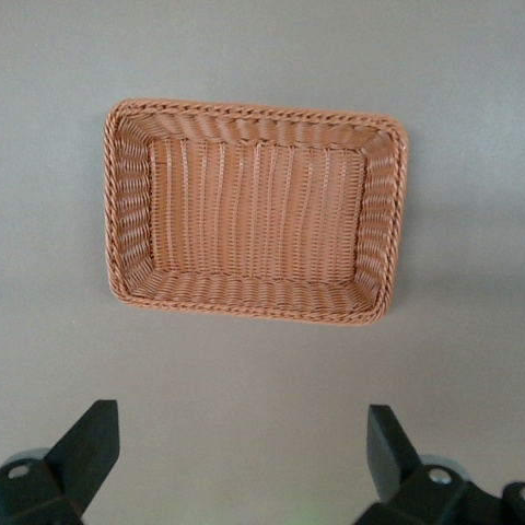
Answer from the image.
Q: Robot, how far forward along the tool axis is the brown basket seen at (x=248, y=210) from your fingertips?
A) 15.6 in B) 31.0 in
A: A)
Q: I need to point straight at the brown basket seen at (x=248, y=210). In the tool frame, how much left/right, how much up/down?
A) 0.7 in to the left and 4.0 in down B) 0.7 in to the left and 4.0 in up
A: B)
